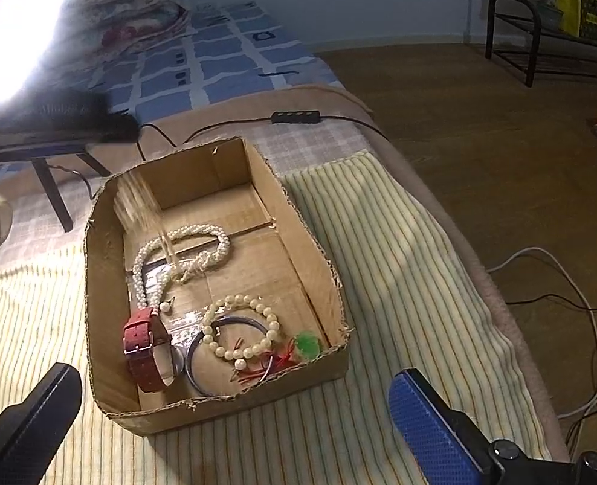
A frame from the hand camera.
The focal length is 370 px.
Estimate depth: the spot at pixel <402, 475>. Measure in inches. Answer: 8.2
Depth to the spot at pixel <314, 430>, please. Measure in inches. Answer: 9.3
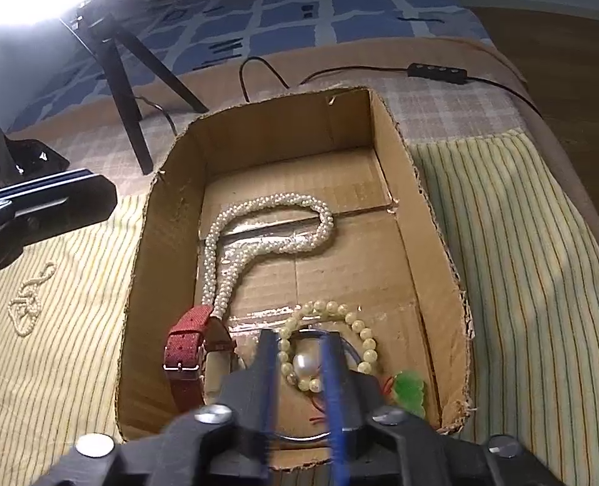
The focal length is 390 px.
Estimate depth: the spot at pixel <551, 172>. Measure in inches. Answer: 11.4
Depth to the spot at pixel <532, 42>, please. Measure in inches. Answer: 42.0
